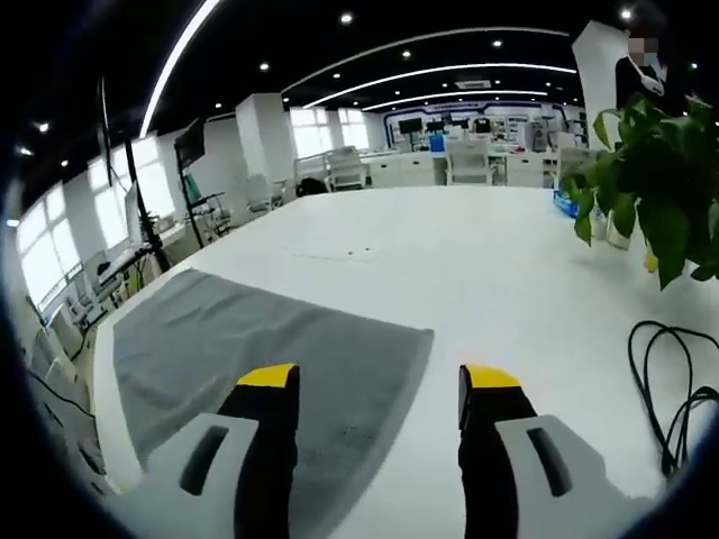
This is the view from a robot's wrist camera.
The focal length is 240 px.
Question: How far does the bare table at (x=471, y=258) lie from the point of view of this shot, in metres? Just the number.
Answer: 0.356

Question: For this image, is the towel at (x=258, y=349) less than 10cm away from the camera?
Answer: no

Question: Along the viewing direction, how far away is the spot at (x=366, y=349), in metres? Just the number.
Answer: 0.236

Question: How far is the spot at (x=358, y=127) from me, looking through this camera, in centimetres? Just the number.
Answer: 613.7

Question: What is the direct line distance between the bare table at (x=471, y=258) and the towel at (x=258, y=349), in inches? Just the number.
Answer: 13.1

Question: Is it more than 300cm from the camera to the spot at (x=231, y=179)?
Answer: yes

